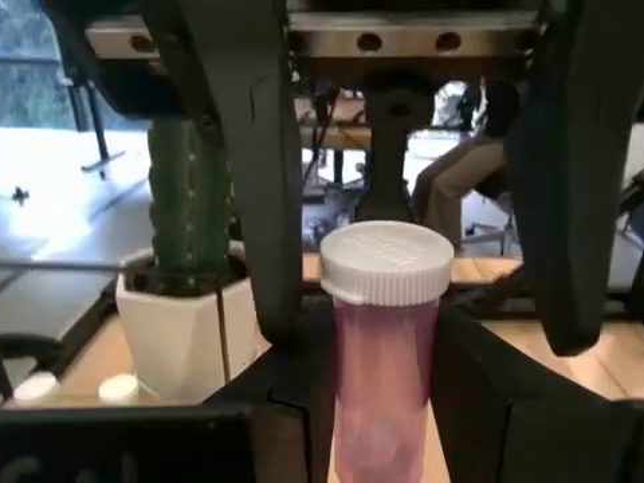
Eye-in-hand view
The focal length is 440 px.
What distance is the surface at (269, 287) from the camera at in cm? Format: JSON

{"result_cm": 7.7}

i need the depth for the surface at (8, 392)
[cm] Format: JSON

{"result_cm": 43.5}

For this image, is the surface at (77, 126) less than 200 cm away from the camera? Format: JSON

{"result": false}

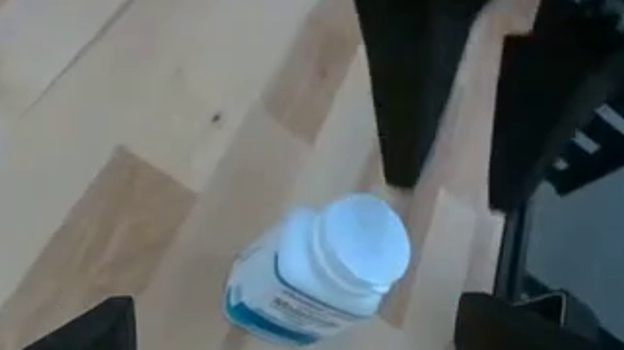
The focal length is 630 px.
What distance is the surface at (560, 146) from the camera at in cm? Format: JSON

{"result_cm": 23.3}

i need the depth for the surface at (512, 61)
[cm] Format: JSON

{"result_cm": 25.6}

For this image, is the surface at (92, 279) less than 10 cm away from the camera? Format: JSON

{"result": false}

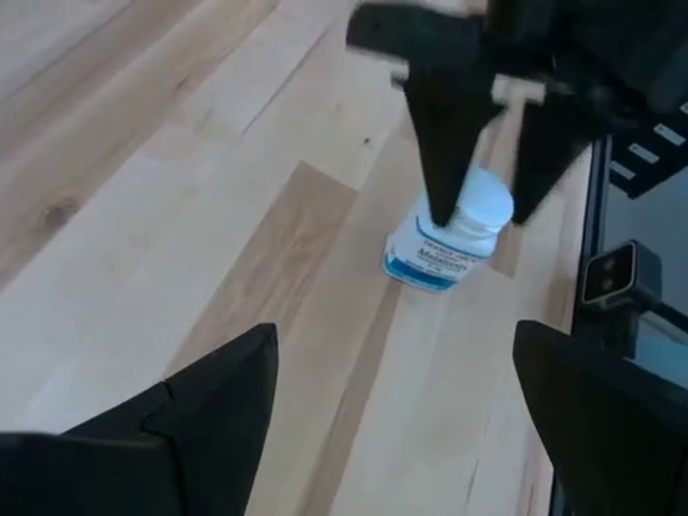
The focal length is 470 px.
What distance is the surface at (435, 25) from the camera at in cm? Format: JSON

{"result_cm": 17.1}

i need the depth for the surface at (555, 426)
[cm] Format: JSON

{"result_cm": 8.7}

For this image, is the surface at (185, 440) less than 15 cm away from the camera? Format: JSON

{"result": true}

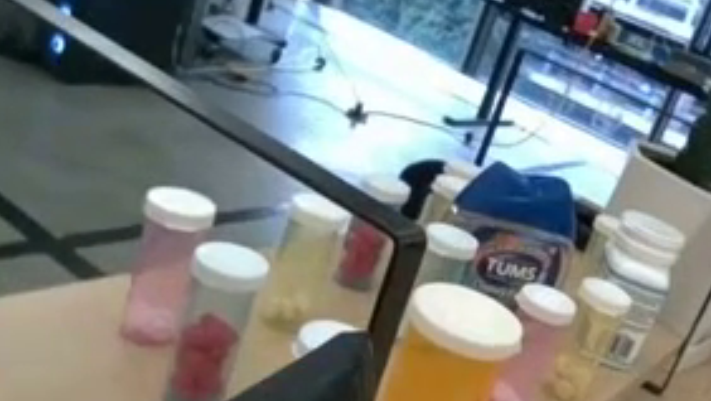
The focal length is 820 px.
What distance is the surface at (656, 64) from the camera at in cm? Format: JSON

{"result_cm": 411.3}

i need the depth for the surface at (593, 102)
[cm] Format: JSON

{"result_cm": 435.3}

For this image, is the surface at (699, 34) less than 600 cm away from the camera? Format: JSON

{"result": true}

